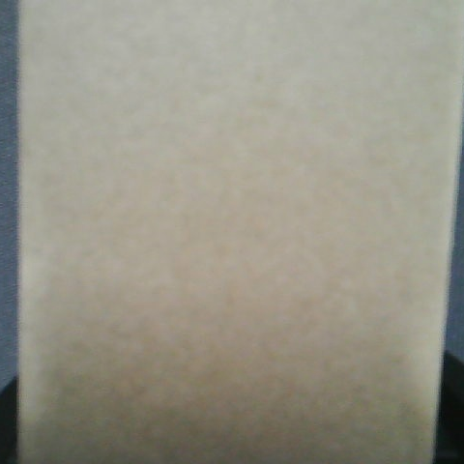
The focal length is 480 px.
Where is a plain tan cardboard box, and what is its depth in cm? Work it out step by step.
Position in the image: (239, 164)
Edges: (21, 232), (449, 232)
Span in pixels = 449 - 21 = 428 px
Physical span: about 5.9 cm
Depth = focal length * physical span / span in pixels = 480 * 5.9 / 428 = 6.6 cm
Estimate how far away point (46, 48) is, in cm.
6.4
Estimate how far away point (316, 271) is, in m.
0.064
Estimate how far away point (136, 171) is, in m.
0.064
